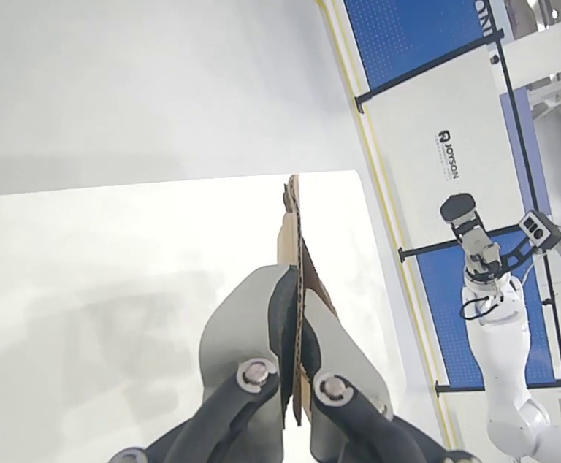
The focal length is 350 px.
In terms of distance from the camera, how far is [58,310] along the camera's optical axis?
0.236m

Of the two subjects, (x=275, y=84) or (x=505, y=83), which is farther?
(x=505, y=83)

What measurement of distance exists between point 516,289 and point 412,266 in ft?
9.132

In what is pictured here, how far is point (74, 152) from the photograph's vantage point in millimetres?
964

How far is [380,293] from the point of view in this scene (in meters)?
0.851

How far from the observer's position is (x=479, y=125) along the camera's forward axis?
2.848 metres

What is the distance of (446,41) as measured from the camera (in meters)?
2.904

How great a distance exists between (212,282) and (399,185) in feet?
10.386

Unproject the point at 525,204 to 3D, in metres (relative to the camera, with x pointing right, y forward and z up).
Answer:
(1.957, 2.728, 0.227)

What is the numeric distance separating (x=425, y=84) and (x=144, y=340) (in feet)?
10.893

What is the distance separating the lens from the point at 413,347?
302.9 cm

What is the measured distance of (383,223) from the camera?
10.308 feet

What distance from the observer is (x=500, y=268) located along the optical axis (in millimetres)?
618

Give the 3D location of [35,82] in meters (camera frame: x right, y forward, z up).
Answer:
(-0.607, 0.935, 0.369)

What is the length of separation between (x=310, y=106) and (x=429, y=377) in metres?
2.707

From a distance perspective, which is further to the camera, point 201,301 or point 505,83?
point 505,83

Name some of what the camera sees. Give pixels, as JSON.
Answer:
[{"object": "card", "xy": [289, 226]}]
